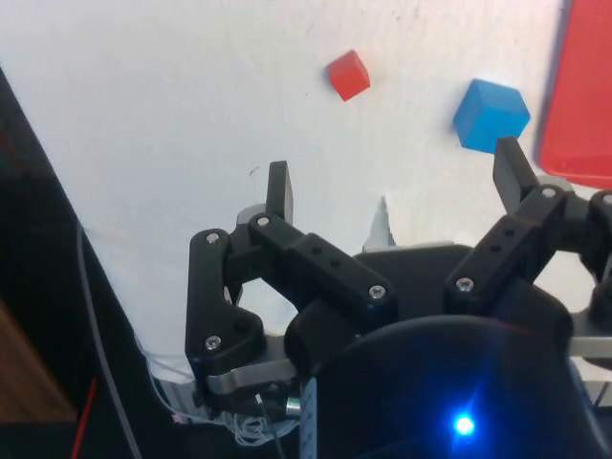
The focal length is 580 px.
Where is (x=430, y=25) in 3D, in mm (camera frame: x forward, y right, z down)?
(540, 113, -198)

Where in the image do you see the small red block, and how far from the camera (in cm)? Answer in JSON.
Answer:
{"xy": [348, 73], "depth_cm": 54.1}

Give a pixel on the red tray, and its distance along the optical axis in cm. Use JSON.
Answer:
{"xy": [581, 95], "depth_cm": 58.5}

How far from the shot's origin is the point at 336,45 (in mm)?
553

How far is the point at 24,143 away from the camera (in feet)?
4.863

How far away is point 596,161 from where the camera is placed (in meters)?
0.639

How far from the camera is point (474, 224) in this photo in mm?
712

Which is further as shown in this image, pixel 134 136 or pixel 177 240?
pixel 177 240

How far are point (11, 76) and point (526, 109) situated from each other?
503 millimetres

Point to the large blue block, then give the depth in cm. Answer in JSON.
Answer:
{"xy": [491, 115], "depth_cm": 54.5}

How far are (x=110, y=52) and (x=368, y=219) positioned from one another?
1.112 feet

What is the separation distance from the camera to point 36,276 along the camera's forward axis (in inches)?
59.92

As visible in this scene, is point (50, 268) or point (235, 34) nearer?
point (235, 34)

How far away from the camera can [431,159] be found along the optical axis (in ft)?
2.114

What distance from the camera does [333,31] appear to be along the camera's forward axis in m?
0.544

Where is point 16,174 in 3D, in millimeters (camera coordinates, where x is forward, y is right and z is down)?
(1528, -758, -170)

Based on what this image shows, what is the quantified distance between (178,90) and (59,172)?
186mm

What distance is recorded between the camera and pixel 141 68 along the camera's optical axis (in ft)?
1.883

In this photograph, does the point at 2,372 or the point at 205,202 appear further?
the point at 2,372

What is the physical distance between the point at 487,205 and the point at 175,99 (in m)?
0.374
